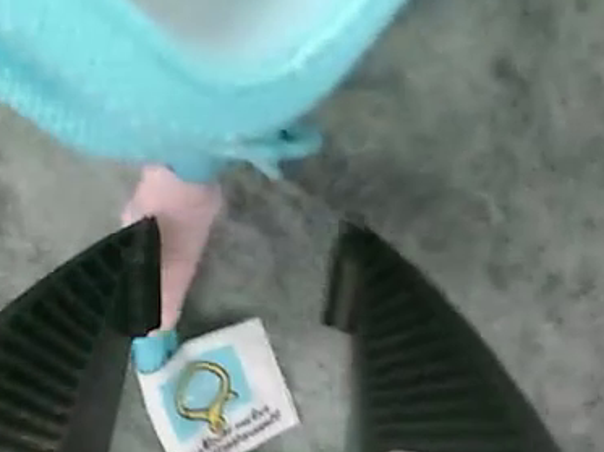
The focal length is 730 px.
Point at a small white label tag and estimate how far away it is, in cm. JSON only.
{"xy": [217, 400], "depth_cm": 15.7}
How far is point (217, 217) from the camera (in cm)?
14.9
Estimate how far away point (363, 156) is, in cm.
14.8
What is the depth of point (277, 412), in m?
0.16
